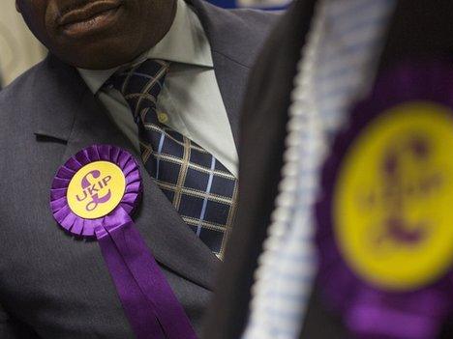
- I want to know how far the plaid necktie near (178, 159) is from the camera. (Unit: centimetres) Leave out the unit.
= 108.0
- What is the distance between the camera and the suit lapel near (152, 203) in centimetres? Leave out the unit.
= 106.1
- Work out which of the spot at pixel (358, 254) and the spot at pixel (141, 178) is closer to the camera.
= spot at pixel (358, 254)
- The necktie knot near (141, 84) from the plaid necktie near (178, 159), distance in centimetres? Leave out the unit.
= 7.4
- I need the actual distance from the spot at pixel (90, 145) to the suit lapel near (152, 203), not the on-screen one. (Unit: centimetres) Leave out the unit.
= 7.9
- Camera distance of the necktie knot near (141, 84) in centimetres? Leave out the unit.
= 109.8
